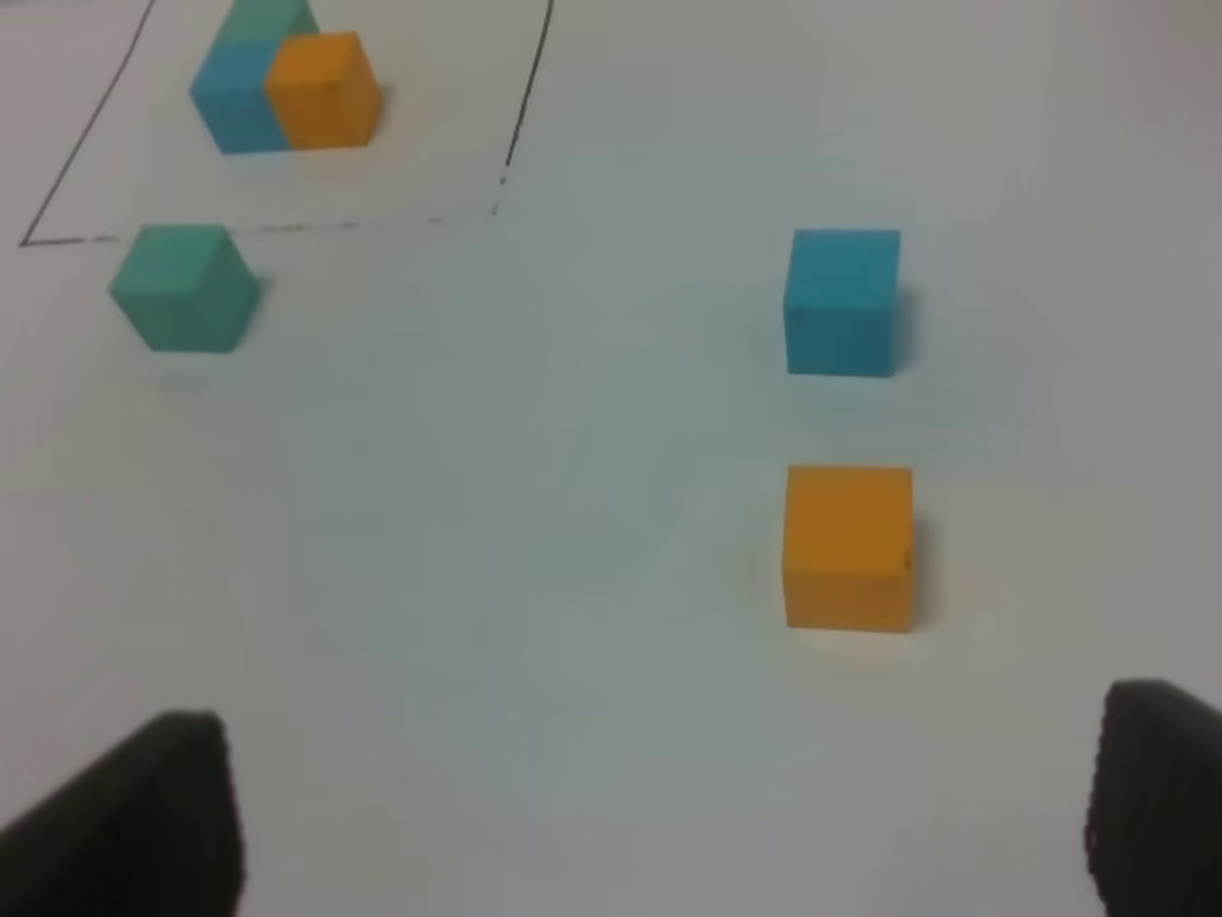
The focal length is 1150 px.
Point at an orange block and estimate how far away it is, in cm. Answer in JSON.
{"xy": [846, 568], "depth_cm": 34.8}
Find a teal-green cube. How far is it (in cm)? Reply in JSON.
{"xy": [184, 285], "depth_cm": 46.5}
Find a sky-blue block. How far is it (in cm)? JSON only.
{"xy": [842, 291], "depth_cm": 41.0}
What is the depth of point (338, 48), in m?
0.526
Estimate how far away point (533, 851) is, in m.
0.344
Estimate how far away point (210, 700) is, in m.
0.394
